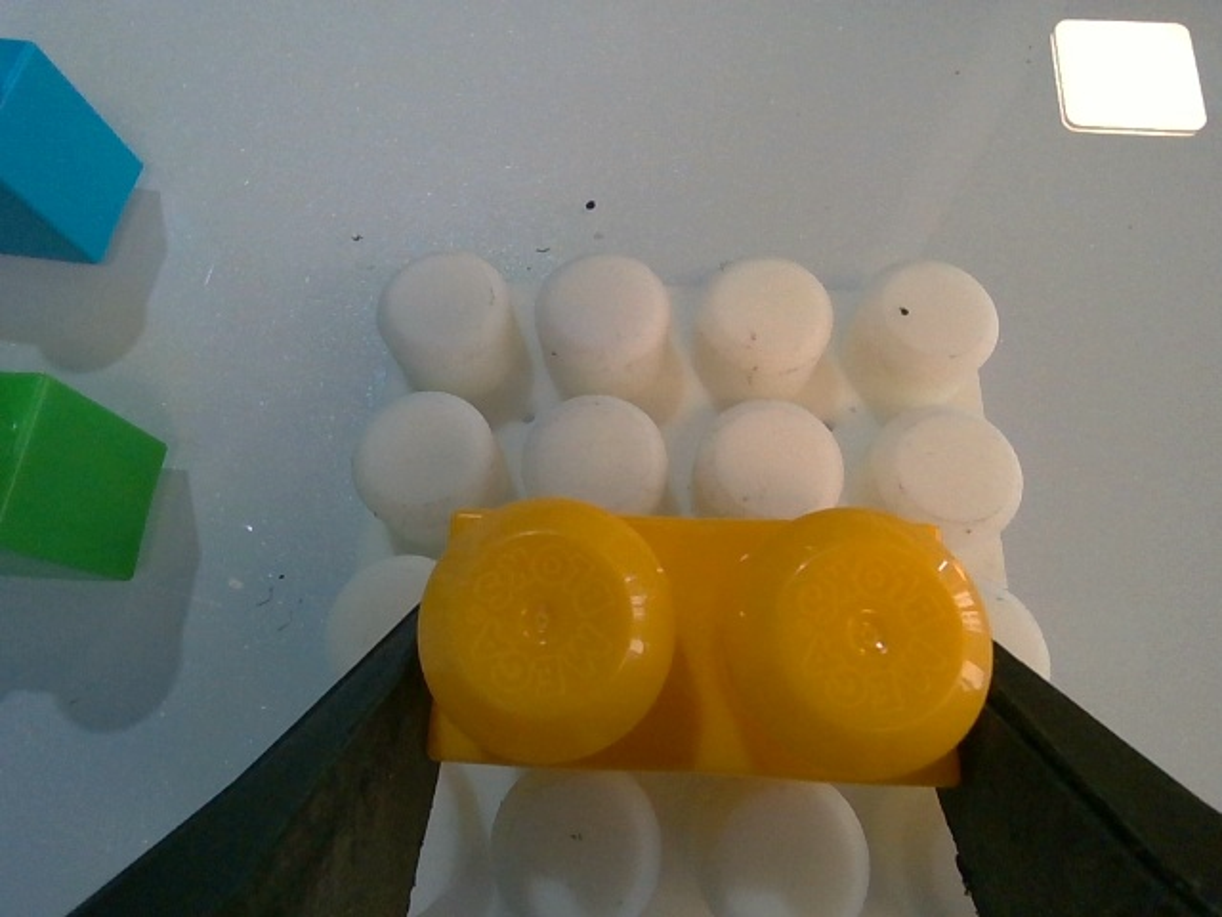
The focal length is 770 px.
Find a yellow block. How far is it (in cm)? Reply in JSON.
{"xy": [812, 648], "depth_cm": 7.1}
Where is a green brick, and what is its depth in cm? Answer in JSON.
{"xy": [79, 469], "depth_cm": 14.0}
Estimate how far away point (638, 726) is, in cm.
8.3
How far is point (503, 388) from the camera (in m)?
0.153
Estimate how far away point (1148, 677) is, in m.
0.146
